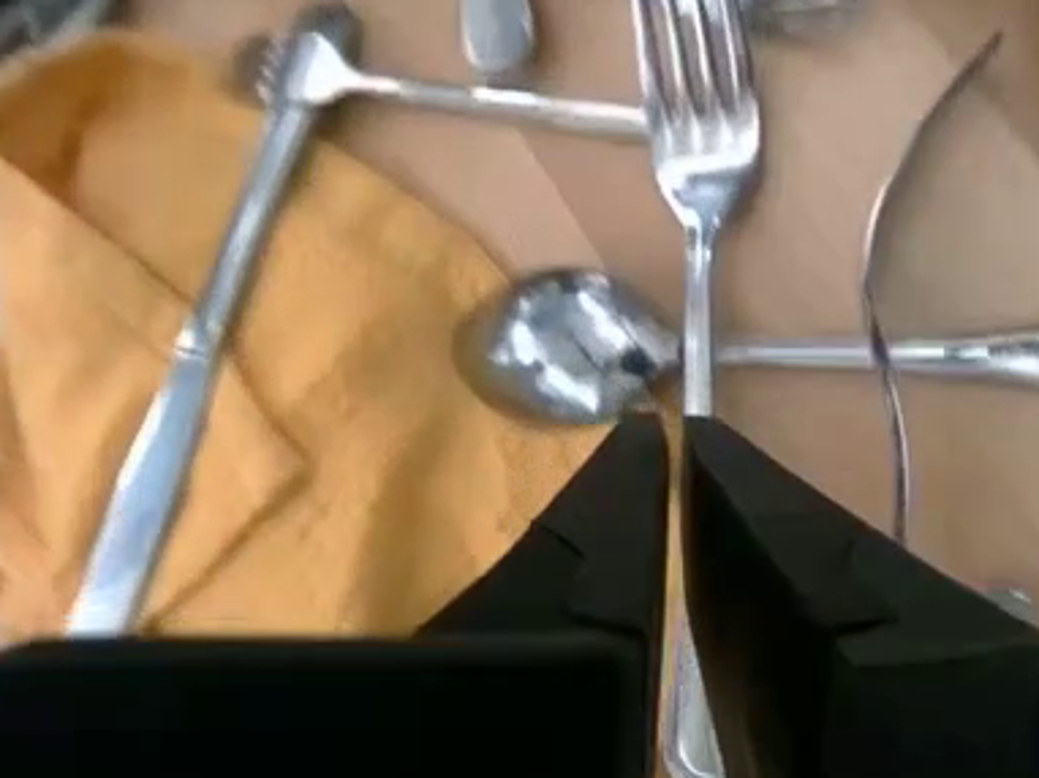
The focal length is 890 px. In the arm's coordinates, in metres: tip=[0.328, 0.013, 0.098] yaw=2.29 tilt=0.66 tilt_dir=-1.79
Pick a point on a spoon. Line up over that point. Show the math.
Spoon: pixel (855, 354)
Going straight down, the gripper lands at: (827, 443)
Gap right in the picture ≈ 0.007 m
Gap up in the picture ≈ 0.020 m
Picture right, in the arm's axes = (cos(yaw), sin(yaw)) = (cos(2.29), sin(2.29)) = (-0.659, 0.752)
Picture up, in the arm's axes = (-sin(yaw), cos(yaw)) = (-0.752, -0.659)
Move = gap right · picture right + gap up · picture up = 0.007 · (-0.659, 0.752) + 0.020 · (-0.752, -0.659) = (-0.020, -0.008) m
Goal = tip + move = (0.328, 0.013) + (-0.020, -0.008) = (0.308, 0.005) m
Length of the move = √((-0.020)² + (-0.008)²) = 0.022 m
Lined up before the move (within 0.02 m)? 0.022 ≥ 0.02, so no
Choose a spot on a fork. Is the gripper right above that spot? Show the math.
Fork: pixel (697, 140)
Going straight down, the gripper lands at: (827, 443)
Gap right in the picture ≈ -0.027 m
Gap up in the picture ≈ 0.073 m
Picture right, in the arm's axes = (cos(yaw), sin(yaw)) = (cos(2.29), sin(2.29)) = (-0.659, 0.752)
Picture up, in the arm's axes = (-sin(yaw), cos(yaw)) = (-0.752, -0.659)
Move = gap right · picture right + gap up · picture up = -0.027 · (-0.659, 0.752) + 0.073 · (-0.752, -0.659) = (-0.037, -0.068) m
Goal = tip + move = (0.328, 0.013) + (-0.037, -0.068) = (0.291, -0.055) m
Length of the move = √((-0.037)² + (-0.068)²) = 0.077 m
Lined up (within 0.02 m)? 0.077 ≥ 0.02, so no
